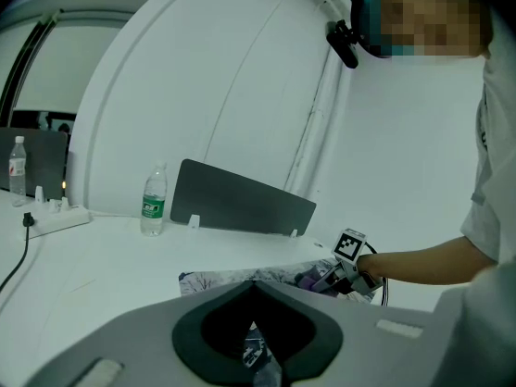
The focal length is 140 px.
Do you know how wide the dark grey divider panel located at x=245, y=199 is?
24.2cm
